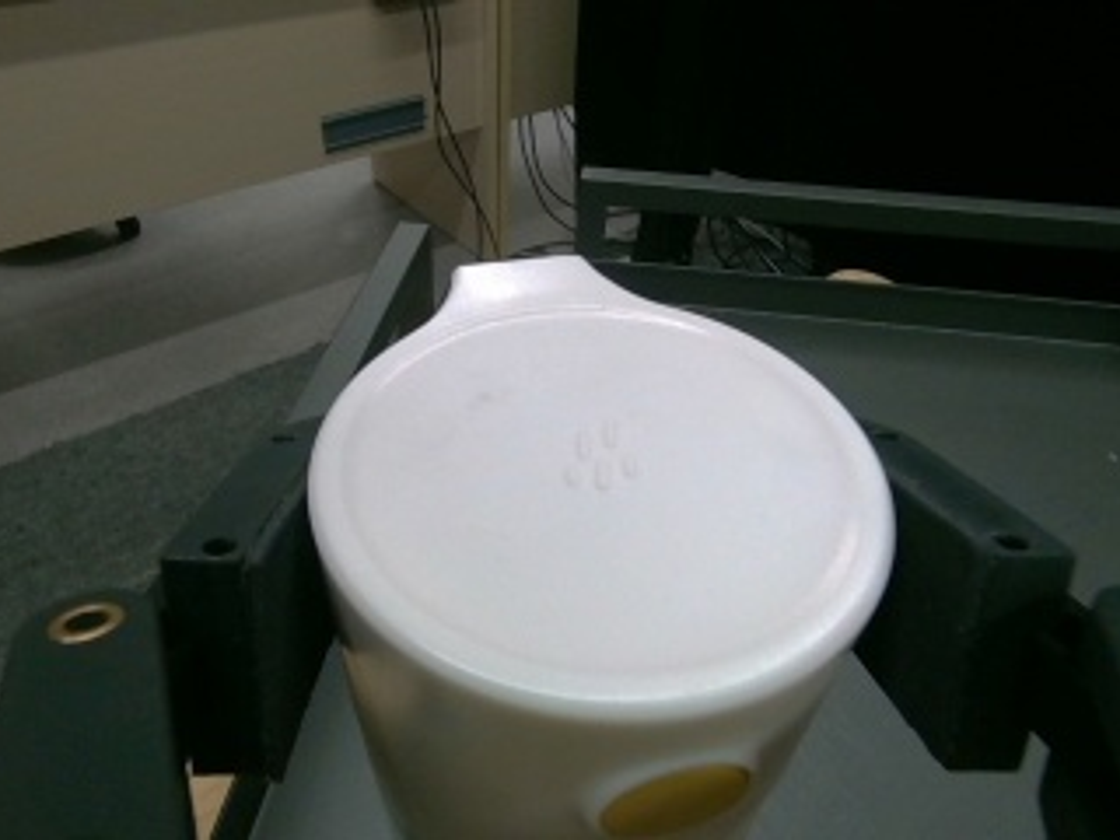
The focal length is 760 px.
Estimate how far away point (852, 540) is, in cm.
7.3
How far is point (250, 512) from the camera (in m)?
0.077
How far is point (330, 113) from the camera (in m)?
1.462
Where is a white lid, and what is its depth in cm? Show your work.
Position in the image: (603, 516)
Opposite edges: (346, 391), (862, 625)
Span in pixels = √((862 − 346)² + (625 − 391)²) = 567 px
Physical span ≈ 5.8 cm
Depth = focal length × physical span ÷ span in pixels = 760 × 5.8 ÷ 567 = 7.8 cm
